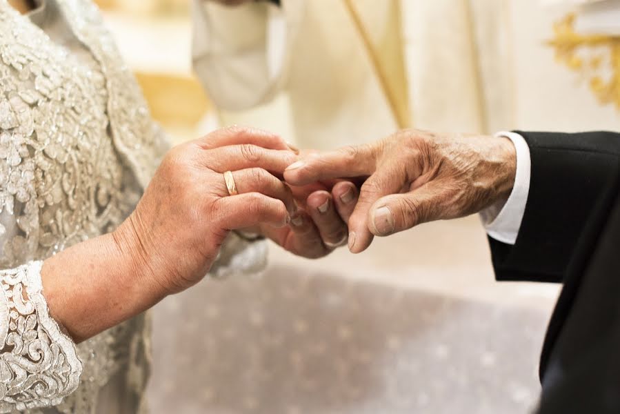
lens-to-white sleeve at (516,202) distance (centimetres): 69.2
